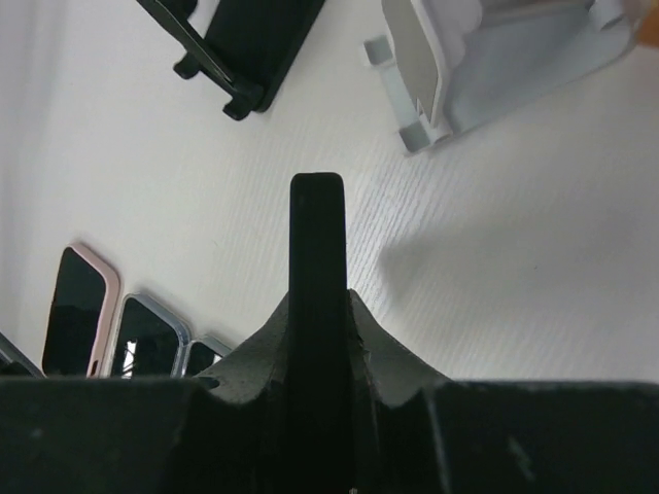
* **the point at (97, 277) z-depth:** 38.6 cm
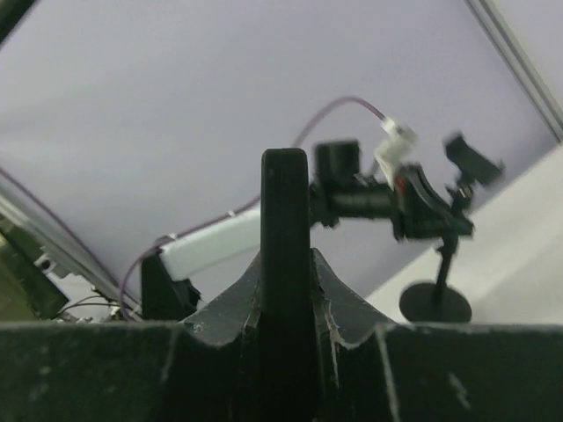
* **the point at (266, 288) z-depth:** 9.2 cm
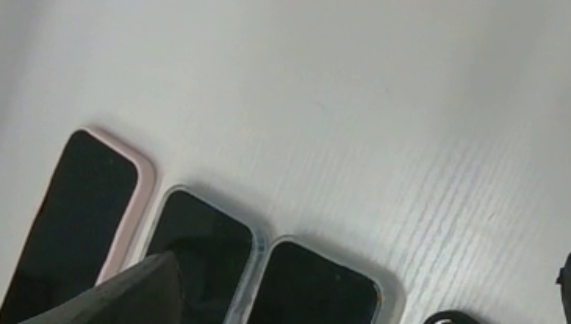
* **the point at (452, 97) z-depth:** 32.6 cm
